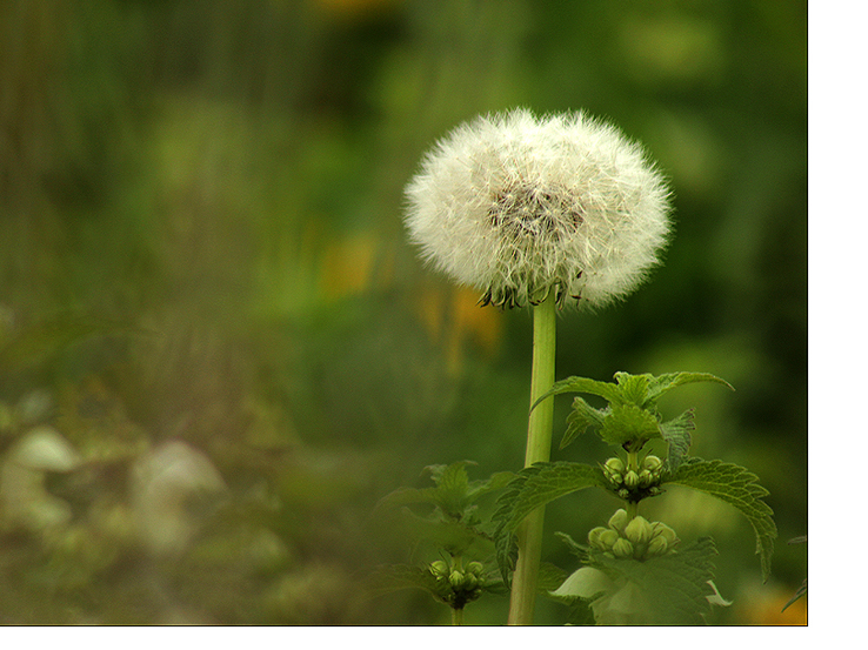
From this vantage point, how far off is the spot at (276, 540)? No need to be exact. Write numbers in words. eleven inches
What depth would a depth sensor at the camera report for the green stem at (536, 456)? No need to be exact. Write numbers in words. nine inches
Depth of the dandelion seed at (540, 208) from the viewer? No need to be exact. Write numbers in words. nine inches
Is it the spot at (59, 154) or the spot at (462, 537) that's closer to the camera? the spot at (462, 537)
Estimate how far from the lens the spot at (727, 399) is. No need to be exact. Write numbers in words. twelve inches
